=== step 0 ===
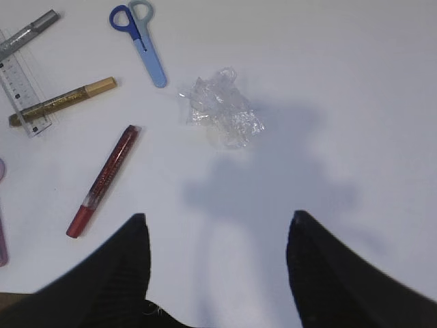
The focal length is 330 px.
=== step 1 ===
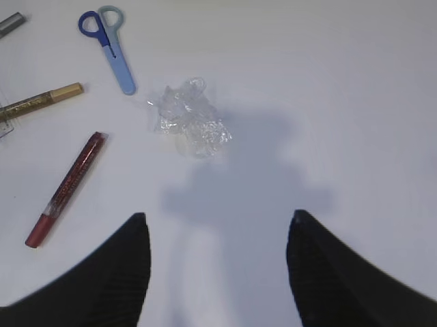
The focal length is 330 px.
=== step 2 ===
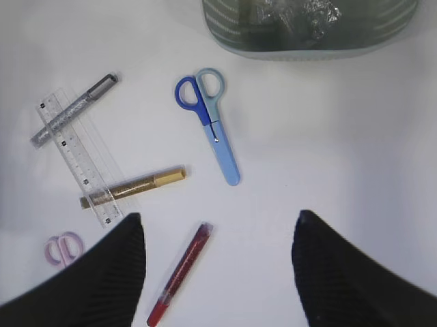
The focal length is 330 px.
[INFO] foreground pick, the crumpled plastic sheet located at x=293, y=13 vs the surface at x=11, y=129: the crumpled plastic sheet located at x=293, y=13
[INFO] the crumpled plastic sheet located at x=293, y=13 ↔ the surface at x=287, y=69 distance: 50 mm
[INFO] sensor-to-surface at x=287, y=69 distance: 328 mm
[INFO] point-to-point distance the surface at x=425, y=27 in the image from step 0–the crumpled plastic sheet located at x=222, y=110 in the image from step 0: 237 mm
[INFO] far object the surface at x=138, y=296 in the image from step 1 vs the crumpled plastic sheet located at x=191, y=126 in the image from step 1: the crumpled plastic sheet located at x=191, y=126 in the image from step 1
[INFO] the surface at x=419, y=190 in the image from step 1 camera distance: 340 mm
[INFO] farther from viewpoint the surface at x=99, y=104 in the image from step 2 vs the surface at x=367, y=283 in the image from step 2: the surface at x=99, y=104 in the image from step 2
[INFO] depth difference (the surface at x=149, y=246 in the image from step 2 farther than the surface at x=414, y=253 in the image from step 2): 68 mm
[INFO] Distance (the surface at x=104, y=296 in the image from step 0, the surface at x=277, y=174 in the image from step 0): 281 mm
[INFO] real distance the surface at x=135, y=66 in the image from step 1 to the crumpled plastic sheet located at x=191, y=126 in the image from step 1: 103 mm
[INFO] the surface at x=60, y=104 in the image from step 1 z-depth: 384 mm
